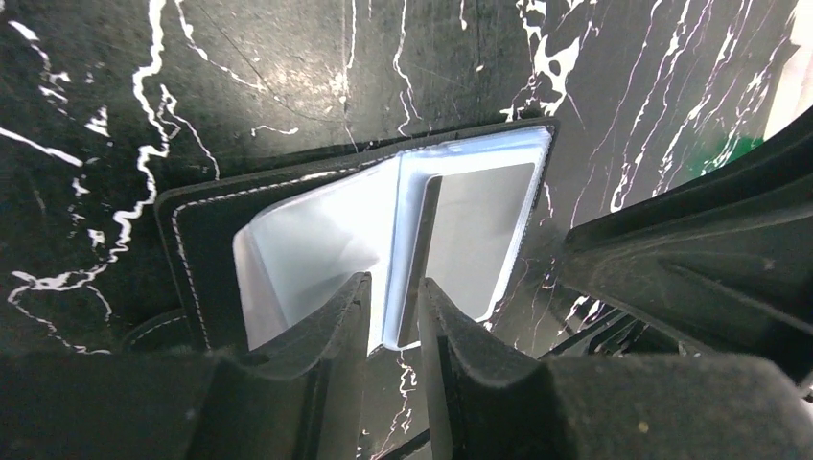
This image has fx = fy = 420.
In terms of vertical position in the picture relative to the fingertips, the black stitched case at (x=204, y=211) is further up.
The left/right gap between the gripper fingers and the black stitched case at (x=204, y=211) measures 0.05 m left.
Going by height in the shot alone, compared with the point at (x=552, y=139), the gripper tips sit lower.
